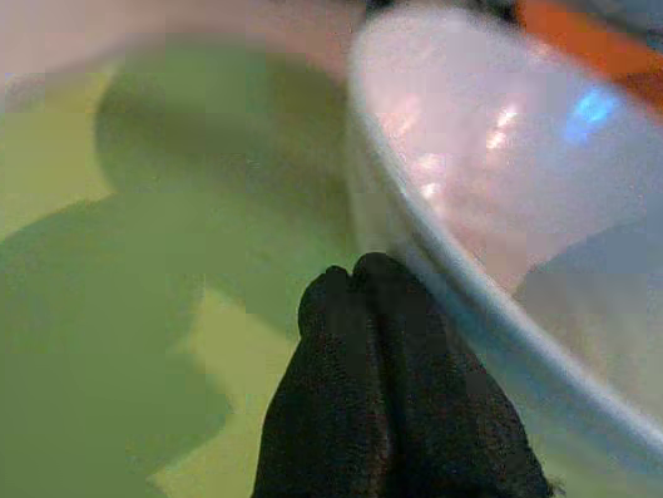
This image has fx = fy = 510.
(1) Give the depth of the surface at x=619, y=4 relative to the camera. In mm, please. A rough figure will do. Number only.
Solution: 426
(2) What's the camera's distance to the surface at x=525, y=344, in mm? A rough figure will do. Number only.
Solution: 74
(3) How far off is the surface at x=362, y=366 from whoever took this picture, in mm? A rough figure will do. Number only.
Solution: 64
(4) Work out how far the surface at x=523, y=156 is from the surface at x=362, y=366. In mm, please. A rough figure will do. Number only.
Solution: 119
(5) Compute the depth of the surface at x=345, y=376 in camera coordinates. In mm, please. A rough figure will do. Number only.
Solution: 63
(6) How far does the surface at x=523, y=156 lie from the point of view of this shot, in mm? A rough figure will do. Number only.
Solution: 159
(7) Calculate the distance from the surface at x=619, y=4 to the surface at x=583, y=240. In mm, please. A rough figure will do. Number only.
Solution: 370
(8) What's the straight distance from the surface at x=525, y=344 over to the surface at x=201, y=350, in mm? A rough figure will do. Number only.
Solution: 79
